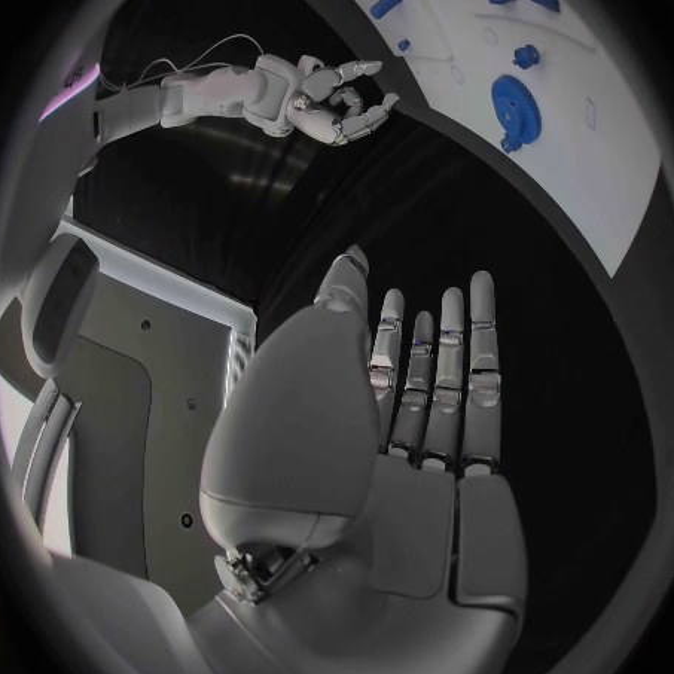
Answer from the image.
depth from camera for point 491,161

About 20 centimeters.

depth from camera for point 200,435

About 125 centimeters.

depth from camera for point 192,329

About 139 centimeters.

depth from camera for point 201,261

About 137 centimeters.

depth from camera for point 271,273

About 154 centimeters.

